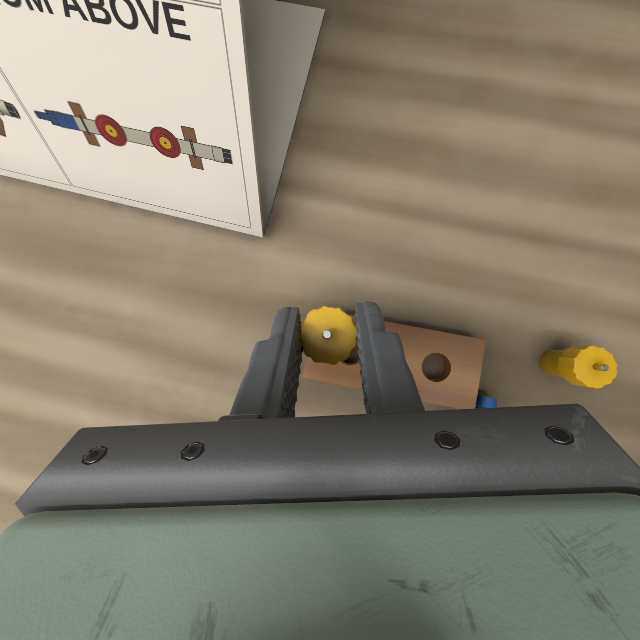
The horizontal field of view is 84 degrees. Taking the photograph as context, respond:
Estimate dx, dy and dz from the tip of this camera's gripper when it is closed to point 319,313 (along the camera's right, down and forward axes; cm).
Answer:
(-0.4, -0.4, -1.2)

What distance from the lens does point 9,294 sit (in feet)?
0.956

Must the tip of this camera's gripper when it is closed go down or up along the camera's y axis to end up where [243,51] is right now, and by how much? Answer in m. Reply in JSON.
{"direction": "up", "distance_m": 0.131}

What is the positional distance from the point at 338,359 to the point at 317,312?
22mm

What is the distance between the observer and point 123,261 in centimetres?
28.6

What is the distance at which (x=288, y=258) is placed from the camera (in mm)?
276

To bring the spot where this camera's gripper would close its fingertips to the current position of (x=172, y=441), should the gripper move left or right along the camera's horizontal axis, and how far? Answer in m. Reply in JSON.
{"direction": "left", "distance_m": 0.035}

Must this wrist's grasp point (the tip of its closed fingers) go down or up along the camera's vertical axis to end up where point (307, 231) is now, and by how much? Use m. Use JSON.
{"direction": "up", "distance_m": 0.071}

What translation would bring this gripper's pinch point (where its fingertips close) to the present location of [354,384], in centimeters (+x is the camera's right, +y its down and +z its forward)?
(2.0, 4.3, 8.1)

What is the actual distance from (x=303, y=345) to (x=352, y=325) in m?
0.023

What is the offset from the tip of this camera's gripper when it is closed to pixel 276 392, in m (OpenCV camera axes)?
(-0.017, 0.020, -0.058)

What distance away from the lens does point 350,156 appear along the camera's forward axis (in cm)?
27.8

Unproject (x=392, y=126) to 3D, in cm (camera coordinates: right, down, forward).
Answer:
(5.7, -15.2, 27.7)

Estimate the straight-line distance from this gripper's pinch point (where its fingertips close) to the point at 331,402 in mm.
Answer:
120

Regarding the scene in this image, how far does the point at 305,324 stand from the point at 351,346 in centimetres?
2.2

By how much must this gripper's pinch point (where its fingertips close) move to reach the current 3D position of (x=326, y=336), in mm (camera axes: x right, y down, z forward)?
(-1, 5, -21)

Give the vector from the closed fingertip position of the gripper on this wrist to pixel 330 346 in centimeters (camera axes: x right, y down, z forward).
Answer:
(0.0, 1.0, -1.4)

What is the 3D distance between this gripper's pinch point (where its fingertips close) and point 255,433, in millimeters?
94

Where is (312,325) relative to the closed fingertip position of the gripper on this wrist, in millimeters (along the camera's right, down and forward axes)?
(-7, 1, -12)

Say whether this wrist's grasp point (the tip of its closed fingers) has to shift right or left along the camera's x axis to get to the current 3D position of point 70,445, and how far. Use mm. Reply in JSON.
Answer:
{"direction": "left", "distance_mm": 58}
